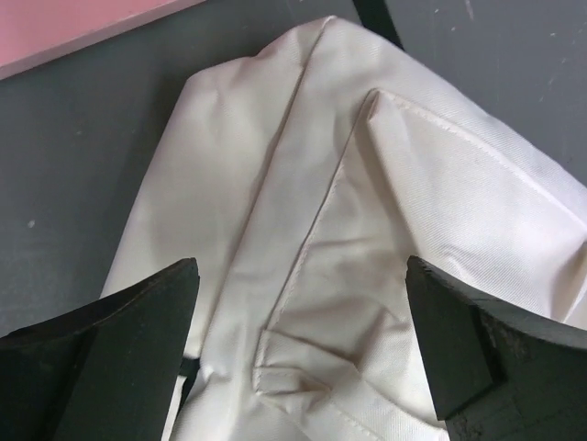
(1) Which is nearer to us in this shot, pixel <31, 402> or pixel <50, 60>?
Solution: pixel <31, 402>
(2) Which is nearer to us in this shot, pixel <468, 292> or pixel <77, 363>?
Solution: pixel <77, 363>
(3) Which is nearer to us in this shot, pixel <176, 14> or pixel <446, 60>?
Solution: pixel <176, 14>
